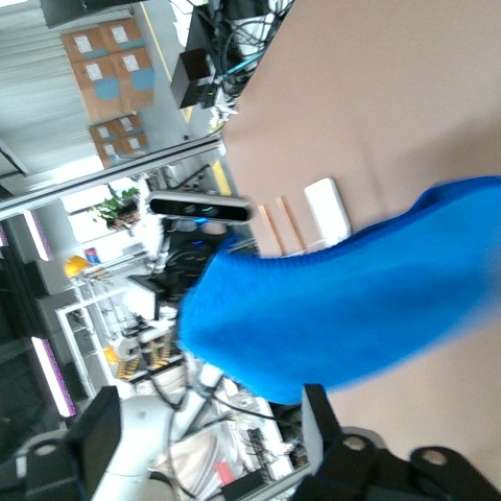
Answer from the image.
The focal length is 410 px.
What movement along the gripper's own three axes takes its tips to the towel at 360,303? A rough figure will do. Answer: 4 inches to the right, 0 inches up, 4 inches forward.
